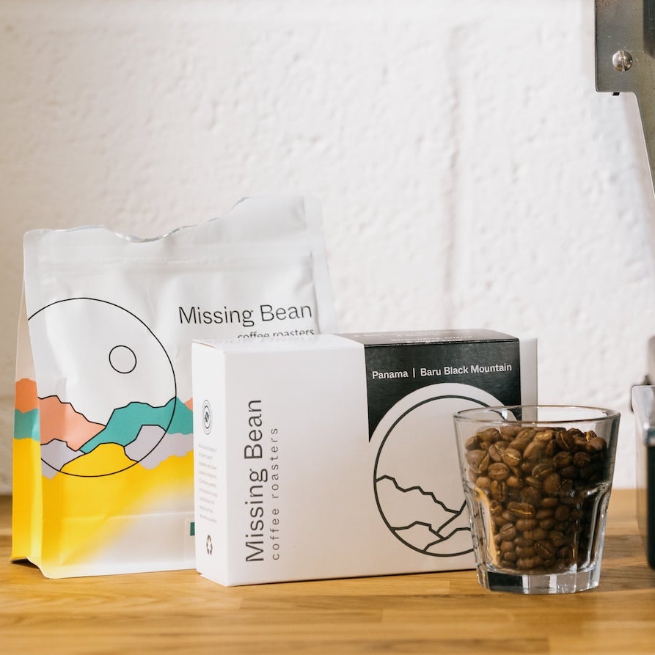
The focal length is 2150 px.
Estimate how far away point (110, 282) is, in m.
1.073
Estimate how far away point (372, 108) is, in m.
1.250
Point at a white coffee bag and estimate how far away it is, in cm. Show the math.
Location: (140, 372)
Endpoints: (33, 561), (244, 201)
Span in pixels = √((244 - 33)² + (561 - 201)²) = 417 px
Actual span ≈ 20.8 cm
Distance from the camera = focal length × actual span / span in pixels = 2150 × 20.8 / 417 = 107.2 cm
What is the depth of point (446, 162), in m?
1.254
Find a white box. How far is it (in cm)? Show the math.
Location: (341, 451)
Endpoints: (195, 507), (535, 372)
Span in pixels = √((535 - 195)² + (507 - 372)²) = 366 px
Actual span ≈ 17.5 cm
Distance from the camera = focal length × actual span / span in pixels = 2150 × 17.5 / 366 = 102.8 cm
